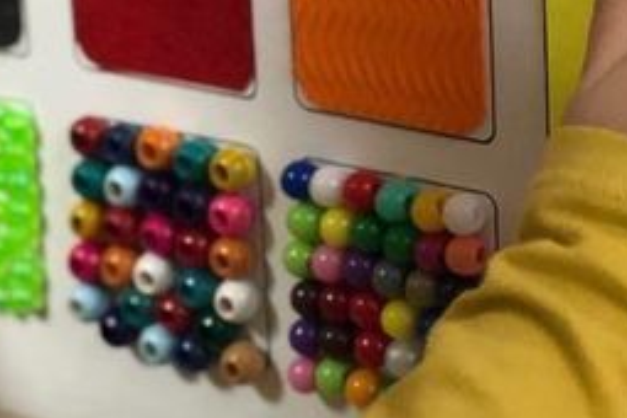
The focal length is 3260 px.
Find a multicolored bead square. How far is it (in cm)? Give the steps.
Pixel: (168, 247)
Edges: (119, 121), (220, 382)
Span in pixels = sqrt((220 - 119)^2 + (382 - 121)^2) = 280 px
Actual span ≈ 6.7 cm
Distance = focal length * actual span / span in pixels = 3260 * 6.7 / 280 = 78.0 cm
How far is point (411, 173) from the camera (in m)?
0.746
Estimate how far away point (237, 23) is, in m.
0.758
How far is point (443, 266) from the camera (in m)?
0.738
